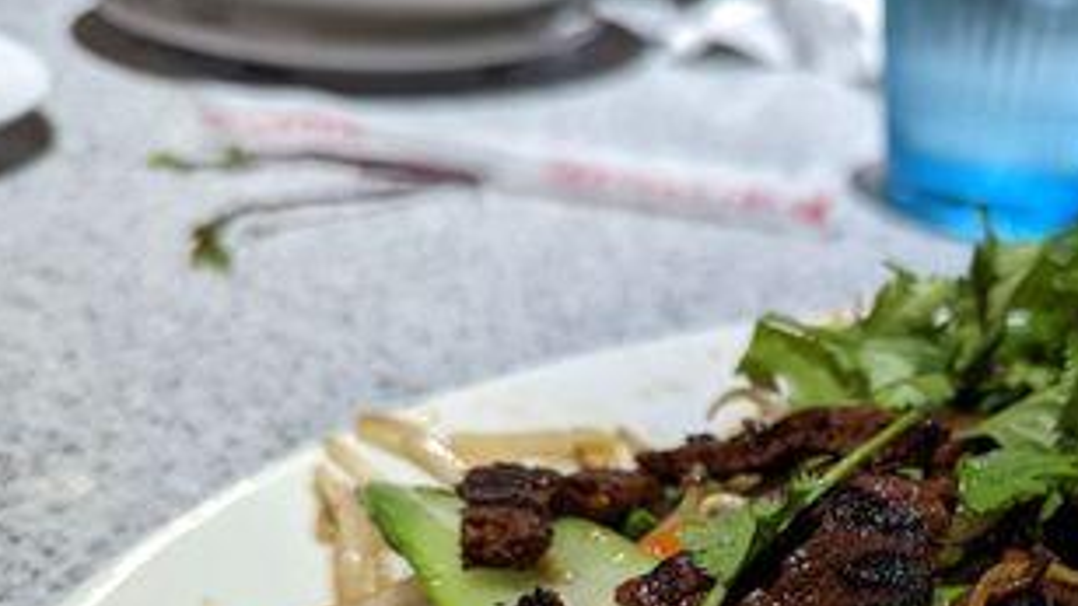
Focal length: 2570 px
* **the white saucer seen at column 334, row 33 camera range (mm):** 811
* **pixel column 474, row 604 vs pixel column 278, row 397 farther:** pixel column 278, row 397
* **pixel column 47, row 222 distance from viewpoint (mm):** 667
